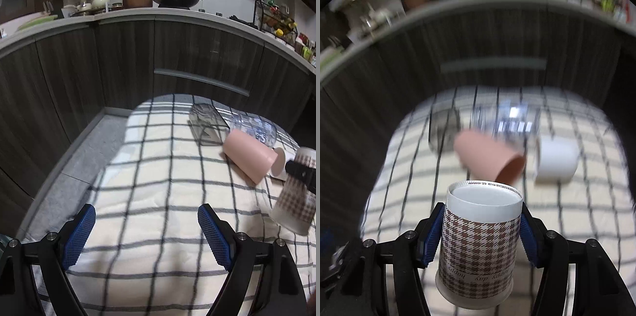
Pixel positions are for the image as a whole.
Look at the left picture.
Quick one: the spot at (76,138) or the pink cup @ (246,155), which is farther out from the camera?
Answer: spot at (76,138)
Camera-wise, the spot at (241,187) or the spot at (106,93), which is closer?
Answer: spot at (241,187)
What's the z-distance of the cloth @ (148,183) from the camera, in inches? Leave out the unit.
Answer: 9.8
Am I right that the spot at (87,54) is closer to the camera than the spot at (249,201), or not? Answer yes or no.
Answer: No
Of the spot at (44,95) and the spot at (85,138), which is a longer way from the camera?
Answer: spot at (85,138)
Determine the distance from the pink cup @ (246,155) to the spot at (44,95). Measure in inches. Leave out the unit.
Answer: 30.8
